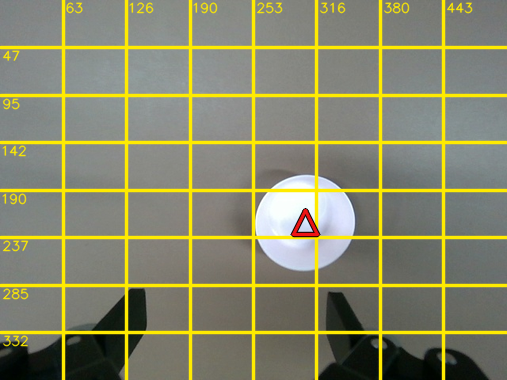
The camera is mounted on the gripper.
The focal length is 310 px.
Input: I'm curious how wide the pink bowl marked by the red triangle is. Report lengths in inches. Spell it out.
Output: five inches
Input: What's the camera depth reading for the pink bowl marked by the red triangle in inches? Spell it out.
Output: sixteen inches
